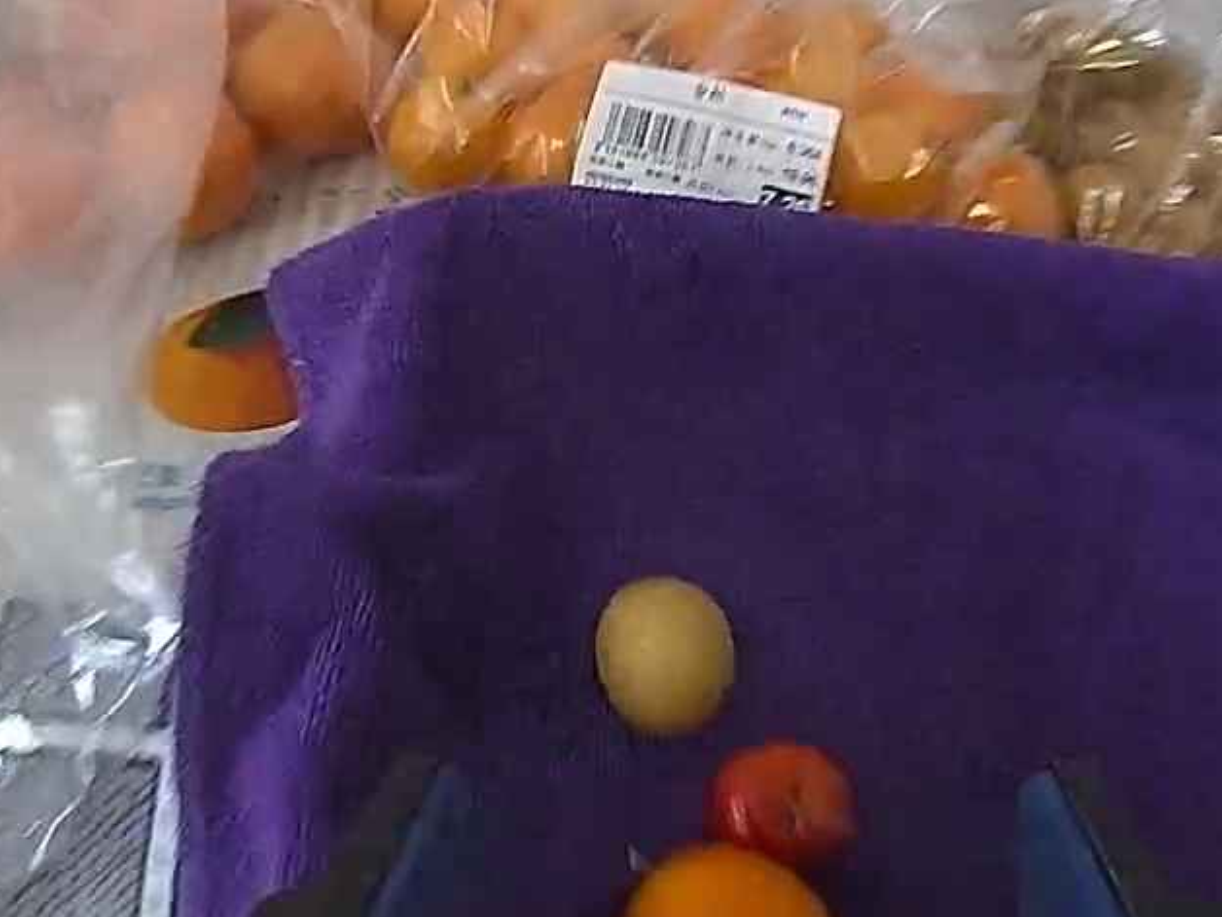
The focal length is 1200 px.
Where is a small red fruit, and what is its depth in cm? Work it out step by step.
Pixel: (781, 803)
Opposite edges: (714, 774), (853, 825)
Span in pixels = √((853 − 714)² + (825 − 774)²) = 148 px
Actual span ≈ 2.3 cm
Depth = focal length × actual span / span in pixels = 1200 × 2.3 / 148 = 18.6 cm
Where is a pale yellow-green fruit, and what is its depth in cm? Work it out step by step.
Pixel: (664, 657)
Opposite edges: (664, 579), (664, 738)
Span in pixels = 738 − 579 = 159 px
Actual span ≈ 2.7 cm
Depth = focal length × actual span / span in pixels = 1200 × 2.7 / 159 = 20.4 cm
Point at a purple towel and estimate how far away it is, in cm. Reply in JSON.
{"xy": [1156, 491], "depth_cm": 25.0}
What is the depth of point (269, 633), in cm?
16.8
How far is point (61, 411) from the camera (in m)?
0.190
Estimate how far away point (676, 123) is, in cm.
26.5
